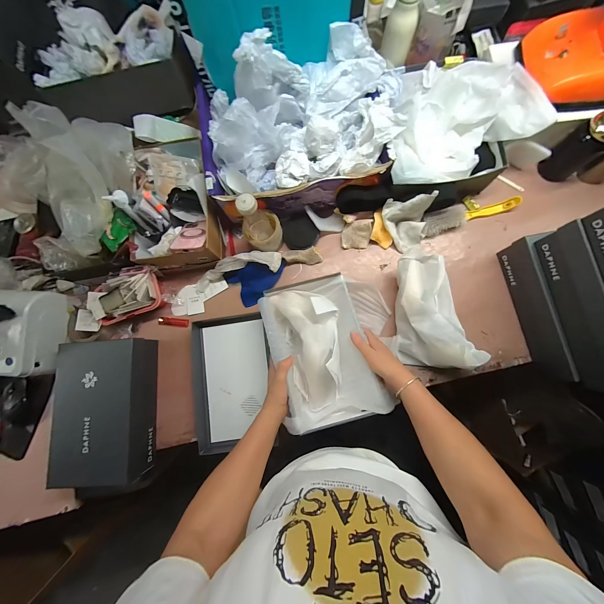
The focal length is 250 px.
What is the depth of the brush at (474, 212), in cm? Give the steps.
Edge pixels: (423, 229), (521, 196)
Physical size across the view ≈ 25.4 cm
Size in pixels = √((521 - 423)² + (229 - 196)²) = 103 px
Depth = focal length · physical size / size in pixels = 250 · 25.4 / 103 = 61.7 cm
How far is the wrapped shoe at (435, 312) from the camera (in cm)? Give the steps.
Edge pixels: (411, 248), (470, 370)
Physical size across the view ≈ 30.2 cm
Size in pixels = √((470 - 411)² + (370 - 248)²) = 136 px
Depth = focal length · physical size / size in pixels = 250 · 30.2 / 136 = 55.5 cm
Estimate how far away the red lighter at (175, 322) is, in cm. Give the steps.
Edge pixels: (158, 320), (189, 324)
Physical size across the view ≈ 8.2 cm
Size in pixels = √((189 - 158)² + (324 - 320)²) = 31 px
Depth = focal length · physical size / size in pixels = 250 · 8.2 / 31 = 66.1 cm
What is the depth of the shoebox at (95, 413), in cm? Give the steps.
Edge pixels: (102, 341), (102, 488)
Physical size across the view ≈ 33.9 cm
Size in pixels = 488 - 341 = 147 px
Depth = focal length · physical size / size in pixels = 250 · 33.9 / 147 = 57.7 cm
